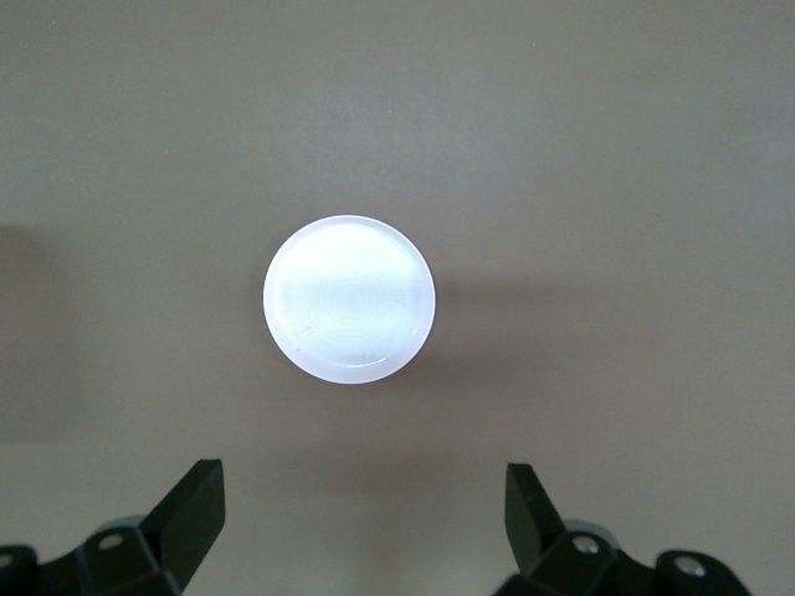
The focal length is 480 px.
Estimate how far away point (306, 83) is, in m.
0.489
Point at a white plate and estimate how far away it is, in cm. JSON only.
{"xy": [350, 298], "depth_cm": 53.0}
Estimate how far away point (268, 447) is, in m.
0.566
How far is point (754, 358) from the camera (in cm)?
53.8
